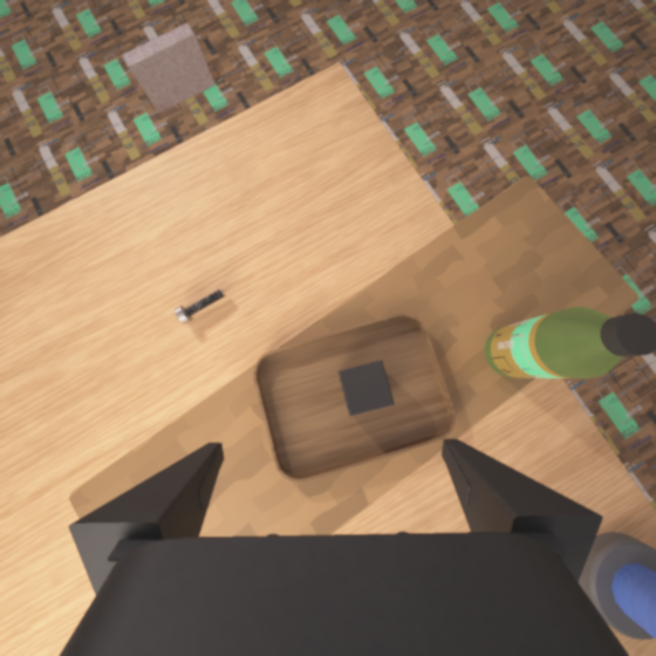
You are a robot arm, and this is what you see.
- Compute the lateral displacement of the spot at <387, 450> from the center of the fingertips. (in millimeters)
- 66 millimeters right.
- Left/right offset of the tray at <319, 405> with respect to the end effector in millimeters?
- 11 millimeters left.
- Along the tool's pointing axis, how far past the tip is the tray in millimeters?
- 197 millimeters.
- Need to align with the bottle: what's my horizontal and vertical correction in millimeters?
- 193 millimeters right; 3 millimeters up.
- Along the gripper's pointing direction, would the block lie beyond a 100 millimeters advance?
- Yes.
